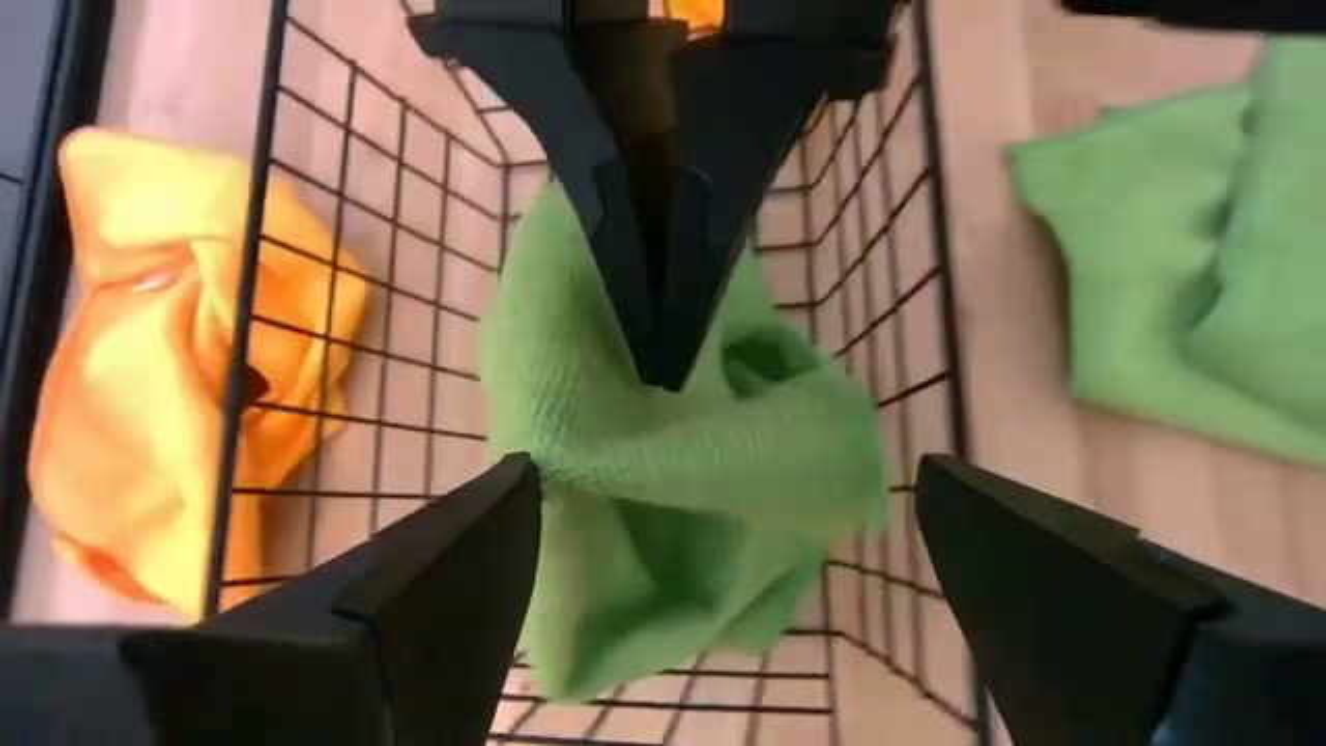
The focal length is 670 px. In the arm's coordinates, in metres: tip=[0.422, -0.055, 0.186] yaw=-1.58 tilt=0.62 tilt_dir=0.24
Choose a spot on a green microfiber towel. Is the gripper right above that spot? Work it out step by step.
Green microfiber towel: at (684, 477)
Where the gripper would land: (771, 531)
Offset right in the picture ≈ -0.009 m
Offset up in the picture ≈ 0.005 m
Picture right, in the arm's axes = (cos(yaw), sin(yaw)) = (cos(-1.58), sin(-1.58)) = (-0.009, -1.000)
Picture up, in the arm's axes = (-sin(yaw), cos(yaw)) = (1.000, -0.009)
Move = offset right · picture right + offset up · picture up = -0.009 · (-0.009, -1.000) + 0.005 · (1.000, -0.009) = (0.005, 0.009) m
Target = tip + move = (0.422, -0.055) + (0.005, 0.009) = (0.427, -0.046) m
Distance to move = √(0.005² + 0.009²) = 0.010 m
Lined up (within 0.02 m)? 0.010 < 0.02, so yes
